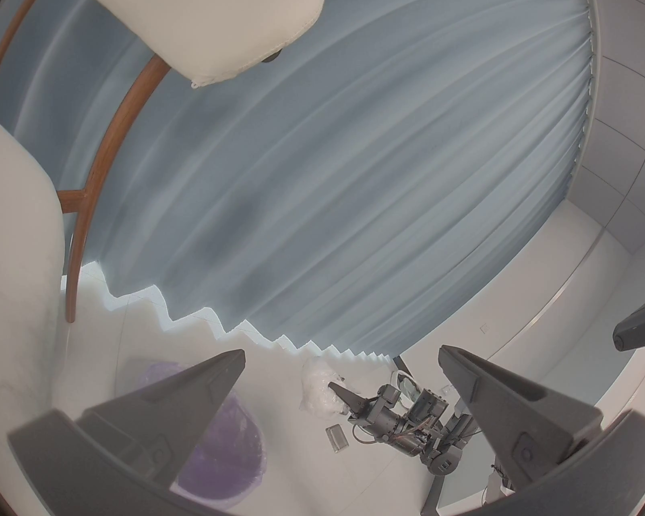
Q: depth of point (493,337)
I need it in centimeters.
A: Approximately 153.3 cm.
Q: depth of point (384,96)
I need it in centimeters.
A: Approximately 37.8 cm.
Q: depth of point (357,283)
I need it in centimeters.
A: Approximately 82.6 cm.
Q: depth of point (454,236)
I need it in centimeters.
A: Approximately 83.6 cm.
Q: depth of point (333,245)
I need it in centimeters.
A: Approximately 60.6 cm.
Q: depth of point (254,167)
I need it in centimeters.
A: Approximately 45.5 cm.
